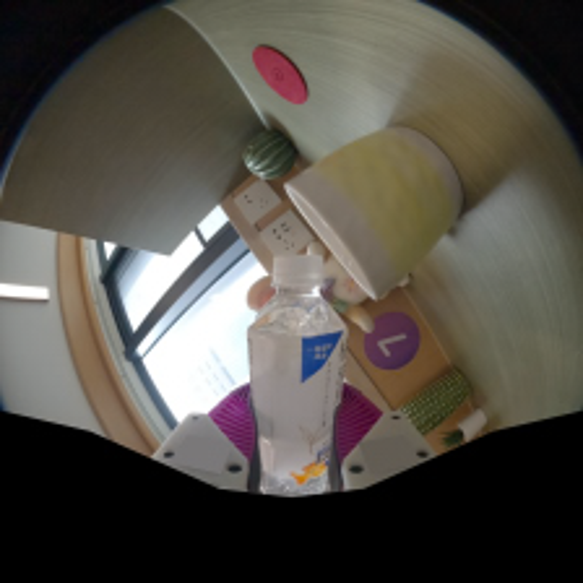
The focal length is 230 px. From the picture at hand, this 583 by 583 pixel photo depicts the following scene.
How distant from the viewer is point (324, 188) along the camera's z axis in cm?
10.0

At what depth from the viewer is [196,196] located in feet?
1.454

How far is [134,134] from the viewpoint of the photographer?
8.36 inches

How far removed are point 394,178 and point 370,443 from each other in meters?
0.121

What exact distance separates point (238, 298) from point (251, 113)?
3.310 ft

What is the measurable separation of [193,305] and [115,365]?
2.297 ft

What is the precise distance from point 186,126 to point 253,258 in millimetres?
953

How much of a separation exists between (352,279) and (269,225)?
234 millimetres

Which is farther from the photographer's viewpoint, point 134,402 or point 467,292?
point 134,402

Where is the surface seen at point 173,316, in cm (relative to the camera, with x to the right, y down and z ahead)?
(-75.1, 16.0, 129.3)

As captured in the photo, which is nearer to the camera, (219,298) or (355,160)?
(355,160)

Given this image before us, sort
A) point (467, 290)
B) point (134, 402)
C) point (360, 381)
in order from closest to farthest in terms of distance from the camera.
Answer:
point (467, 290) < point (360, 381) < point (134, 402)

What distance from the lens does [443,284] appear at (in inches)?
8.44

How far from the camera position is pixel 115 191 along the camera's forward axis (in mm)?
275

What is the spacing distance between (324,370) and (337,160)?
0.347 ft

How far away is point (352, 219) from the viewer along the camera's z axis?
9.6cm

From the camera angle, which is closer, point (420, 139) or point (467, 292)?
point (420, 139)

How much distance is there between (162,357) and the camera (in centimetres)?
139.1

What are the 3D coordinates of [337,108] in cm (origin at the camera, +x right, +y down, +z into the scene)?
(3.7, -15.1, 13.9)

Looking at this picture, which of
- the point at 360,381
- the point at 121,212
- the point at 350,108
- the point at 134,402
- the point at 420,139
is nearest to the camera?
the point at 420,139

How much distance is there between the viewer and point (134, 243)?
414 mm

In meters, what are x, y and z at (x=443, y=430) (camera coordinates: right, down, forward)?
(0.362, 0.335, 0.366)

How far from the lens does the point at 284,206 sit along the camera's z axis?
47.0cm
